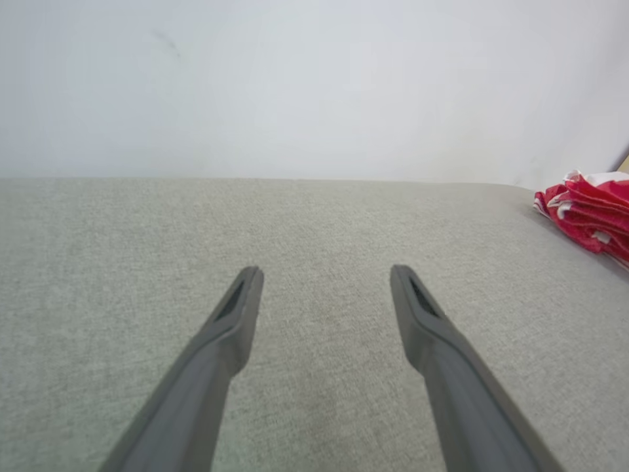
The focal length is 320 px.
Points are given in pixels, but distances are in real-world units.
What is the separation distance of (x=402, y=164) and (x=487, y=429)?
0.654 meters

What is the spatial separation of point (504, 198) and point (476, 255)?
9.03 inches

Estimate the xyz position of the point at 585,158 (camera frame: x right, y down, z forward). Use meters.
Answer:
(0.832, -0.240, 0.953)

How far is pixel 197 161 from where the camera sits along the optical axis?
19.20 inches

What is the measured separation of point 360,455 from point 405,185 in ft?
1.086

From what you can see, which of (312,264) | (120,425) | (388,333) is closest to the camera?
(120,425)

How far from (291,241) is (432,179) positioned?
1.962 ft

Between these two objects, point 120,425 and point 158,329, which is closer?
point 120,425

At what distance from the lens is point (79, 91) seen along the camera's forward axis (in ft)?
1.246

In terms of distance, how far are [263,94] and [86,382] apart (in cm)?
44.3

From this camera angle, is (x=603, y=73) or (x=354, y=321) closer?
(x=354, y=321)

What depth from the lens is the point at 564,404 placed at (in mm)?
158

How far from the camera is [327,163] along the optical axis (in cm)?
58.7

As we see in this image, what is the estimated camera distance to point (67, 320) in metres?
0.135

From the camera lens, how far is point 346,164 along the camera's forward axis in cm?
60.6

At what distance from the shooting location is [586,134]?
0.884m

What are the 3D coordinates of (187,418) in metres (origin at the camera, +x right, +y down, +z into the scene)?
(-0.024, 0.034, 0.058)

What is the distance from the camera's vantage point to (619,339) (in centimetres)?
21.8

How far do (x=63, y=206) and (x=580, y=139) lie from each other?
1173 millimetres

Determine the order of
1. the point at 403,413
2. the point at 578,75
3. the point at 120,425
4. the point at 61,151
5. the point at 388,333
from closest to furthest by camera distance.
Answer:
the point at 120,425 < the point at 403,413 < the point at 388,333 < the point at 61,151 < the point at 578,75

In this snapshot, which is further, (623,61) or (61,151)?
(623,61)

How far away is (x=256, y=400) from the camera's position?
0.124 meters

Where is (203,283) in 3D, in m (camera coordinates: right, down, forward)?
(-0.059, 0.025, 0.170)
